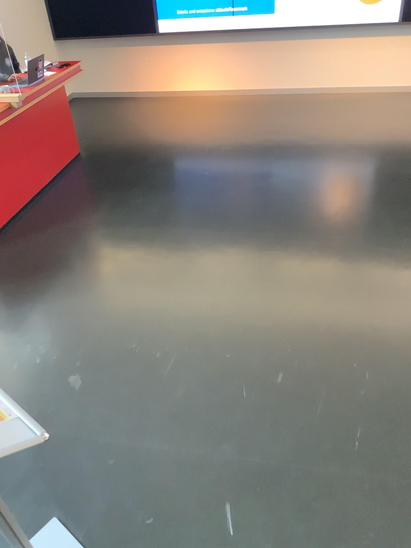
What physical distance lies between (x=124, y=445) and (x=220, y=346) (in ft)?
2.55

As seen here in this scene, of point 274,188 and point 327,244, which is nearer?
point 327,244

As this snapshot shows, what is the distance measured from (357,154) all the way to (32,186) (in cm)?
330

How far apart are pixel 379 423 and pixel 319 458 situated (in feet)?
1.16

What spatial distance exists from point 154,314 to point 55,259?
1085mm

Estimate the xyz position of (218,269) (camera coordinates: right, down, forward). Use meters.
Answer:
(0.10, 0.01, 3.25)

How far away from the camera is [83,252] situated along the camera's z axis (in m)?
3.54

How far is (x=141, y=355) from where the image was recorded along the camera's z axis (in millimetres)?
2615

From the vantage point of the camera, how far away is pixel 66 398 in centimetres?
239

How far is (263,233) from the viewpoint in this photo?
3611 millimetres

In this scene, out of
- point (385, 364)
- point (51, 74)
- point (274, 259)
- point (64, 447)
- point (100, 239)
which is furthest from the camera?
point (51, 74)

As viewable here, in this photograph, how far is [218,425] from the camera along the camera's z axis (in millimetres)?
2201

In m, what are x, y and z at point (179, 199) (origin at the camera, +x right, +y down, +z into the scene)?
(-0.23, -0.64, 4.20)

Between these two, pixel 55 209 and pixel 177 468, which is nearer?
pixel 177 468

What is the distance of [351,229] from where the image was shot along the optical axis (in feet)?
11.7

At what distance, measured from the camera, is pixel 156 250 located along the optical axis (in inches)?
138

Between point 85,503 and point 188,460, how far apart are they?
470 mm

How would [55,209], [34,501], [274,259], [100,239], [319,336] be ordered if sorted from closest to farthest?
[34,501] < [319,336] < [274,259] < [100,239] < [55,209]

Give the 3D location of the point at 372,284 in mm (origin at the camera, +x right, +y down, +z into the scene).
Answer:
(1108, 110, 2998)

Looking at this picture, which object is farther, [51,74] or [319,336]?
[51,74]

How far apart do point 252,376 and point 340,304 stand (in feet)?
2.69

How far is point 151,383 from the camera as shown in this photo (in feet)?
8.02

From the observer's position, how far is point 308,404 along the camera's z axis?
227 centimetres
